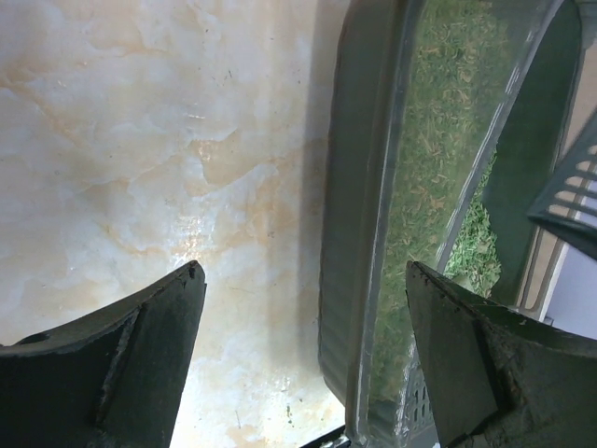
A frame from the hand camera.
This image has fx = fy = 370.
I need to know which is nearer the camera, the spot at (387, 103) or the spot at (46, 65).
the spot at (46, 65)

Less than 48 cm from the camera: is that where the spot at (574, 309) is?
nope

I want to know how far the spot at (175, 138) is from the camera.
17.9 cm

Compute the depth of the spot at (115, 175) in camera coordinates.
16.6 cm

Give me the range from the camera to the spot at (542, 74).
32.7 cm

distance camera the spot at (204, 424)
24.3 cm

